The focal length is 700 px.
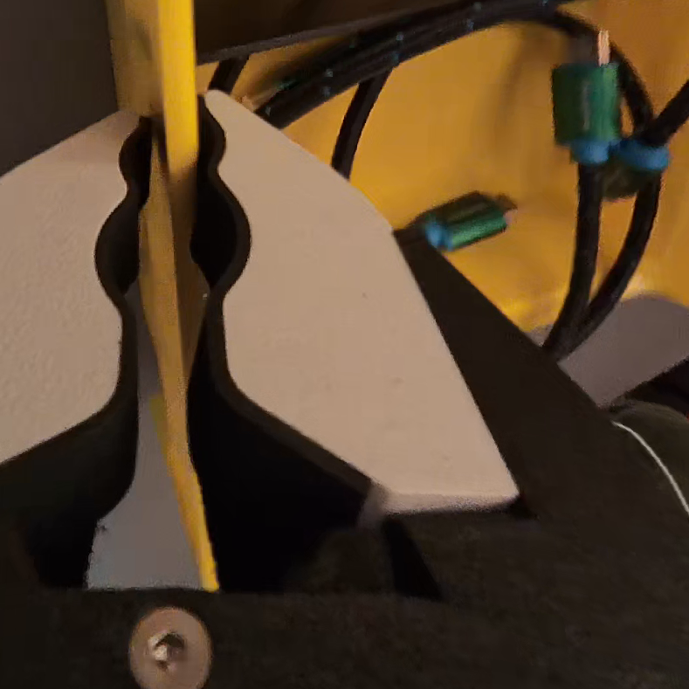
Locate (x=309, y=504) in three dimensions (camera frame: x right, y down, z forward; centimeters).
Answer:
(-0.4, 1.4, 7.4)

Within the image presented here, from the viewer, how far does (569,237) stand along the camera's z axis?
0.29 metres

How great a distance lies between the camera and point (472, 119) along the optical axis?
256mm

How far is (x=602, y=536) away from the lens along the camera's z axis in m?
0.07

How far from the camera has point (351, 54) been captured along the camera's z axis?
0.17 meters

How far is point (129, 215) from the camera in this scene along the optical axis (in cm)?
9.7

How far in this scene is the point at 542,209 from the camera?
0.972 feet

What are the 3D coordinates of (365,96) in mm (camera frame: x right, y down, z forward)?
(6, -73, 200)

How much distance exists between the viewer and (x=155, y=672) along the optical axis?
0.06 m

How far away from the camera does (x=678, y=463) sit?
56.0cm

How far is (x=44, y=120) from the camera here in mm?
186
